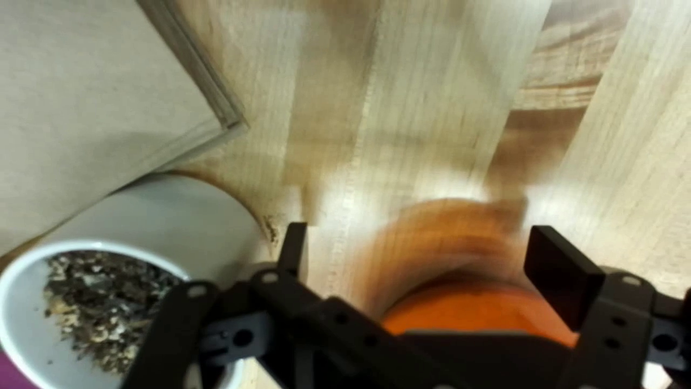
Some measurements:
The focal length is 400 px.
Question: How far away from the viewer does the spot at [117, 172] sit (mm)?
Answer: 155 mm.

Question: Distance of the spot at [543, 175] relative to the spot at [367, 314] (mm)?
Answer: 101 mm.

Question: For this image, determine the depth of the spot at [146, 316]. Use mm.
Answer: 165 mm.

Question: Estimate how far from the lens the spot at [543, 175] is. Use mm.
Answer: 156 mm.

Question: Depth reading at the spot at [94, 346] (mm)?
Answer: 174 mm.

